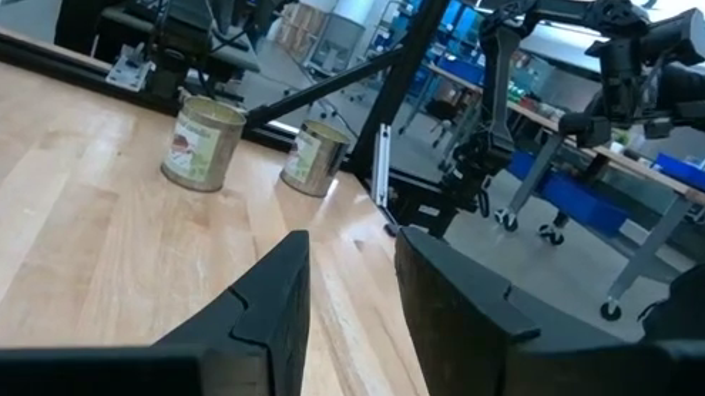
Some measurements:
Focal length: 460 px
How wide is the printed label located at (191, 154) where the fingers would close on it? Answer in centimetres.
Approximately 5 cm.
I'd like the distance from the camera to the printed label located at (191, 154). Answer in centimetres.
Approximately 52 cm.
